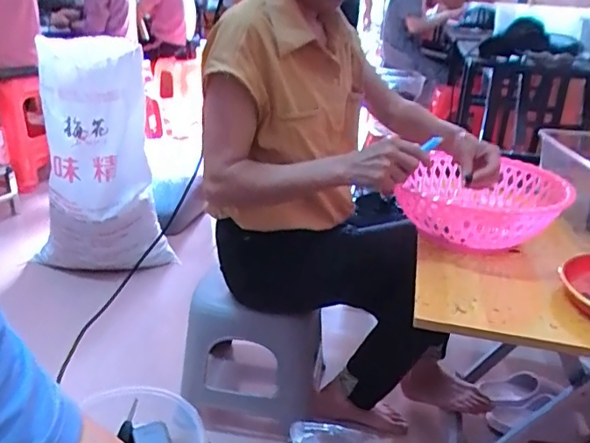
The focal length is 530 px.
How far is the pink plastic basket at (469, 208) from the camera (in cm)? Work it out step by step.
Endpoints: (394, 191), (567, 208)
True size ≈ 30.8 cm
Size in the image = √((567 - 394)² + (208 - 191)²) = 174 px
Depth = focal length · true size / size in the image = 530 · 30.8 / 174 = 93.8 cm
